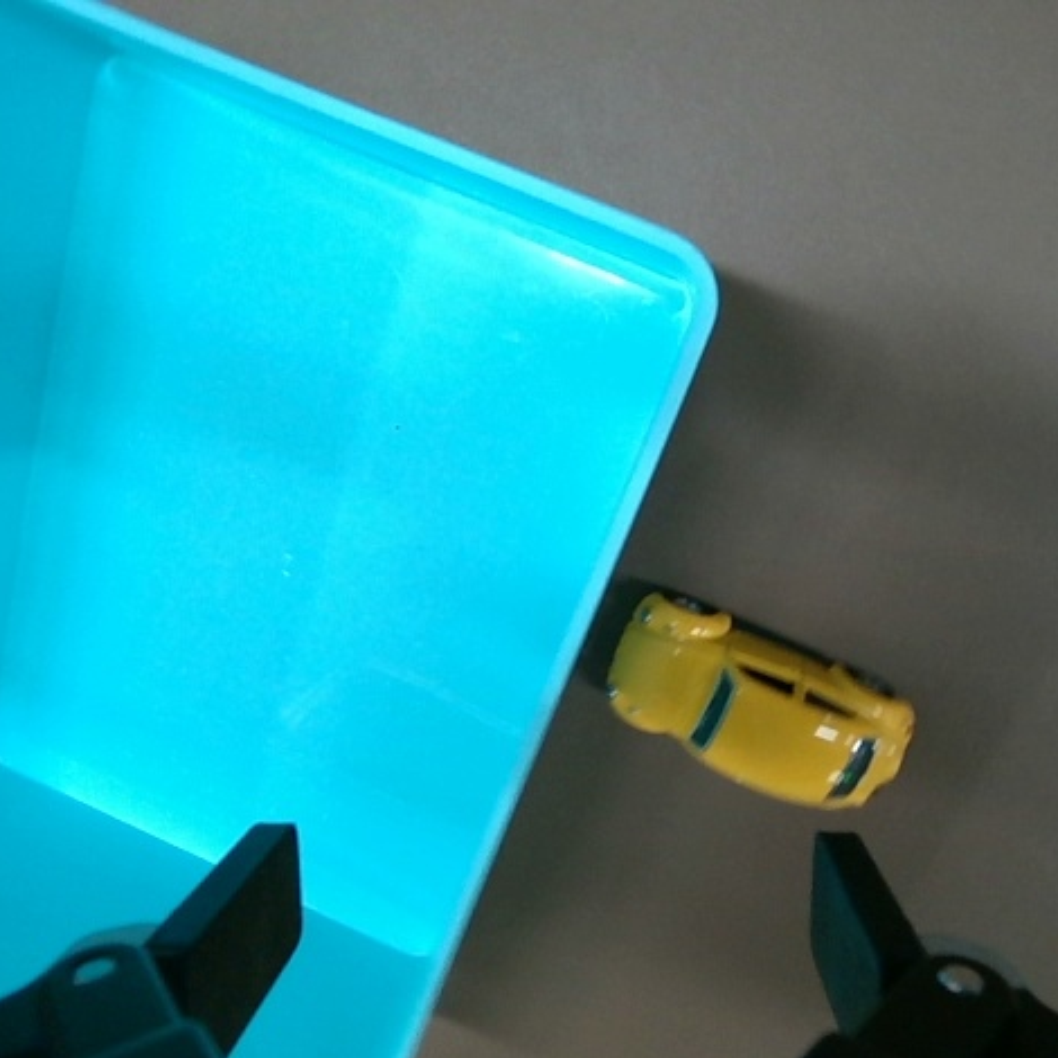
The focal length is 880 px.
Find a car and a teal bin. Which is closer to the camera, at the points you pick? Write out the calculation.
Car: at (809, 730), depth ≈ 28.4 cm
Teal bin: at (282, 399), depth ≈ 31.7 cm
Depths: 28.4 < 31.7
Closer to the camera: car
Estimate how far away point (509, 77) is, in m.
0.273
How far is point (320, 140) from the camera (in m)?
0.289
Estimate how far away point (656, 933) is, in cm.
35.5
